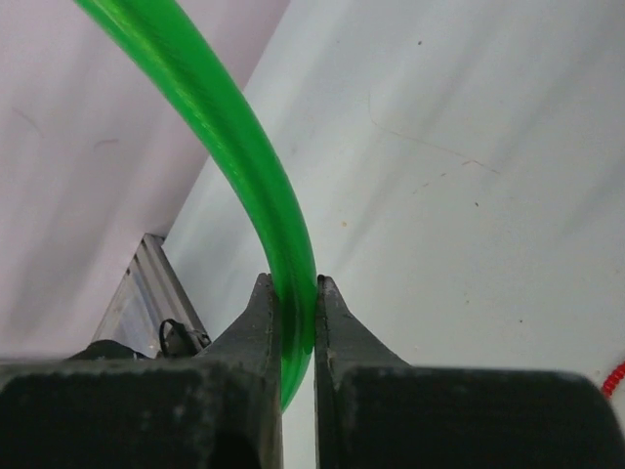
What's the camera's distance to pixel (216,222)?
About 54.8 cm from the camera.
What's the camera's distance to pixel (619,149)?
About 25.4 cm from the camera.
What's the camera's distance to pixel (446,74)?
About 35.4 cm from the camera.
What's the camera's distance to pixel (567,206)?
About 26.6 cm from the camera.
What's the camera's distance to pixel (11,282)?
About 61.3 cm from the camera.
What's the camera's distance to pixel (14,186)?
About 55.1 cm from the camera.
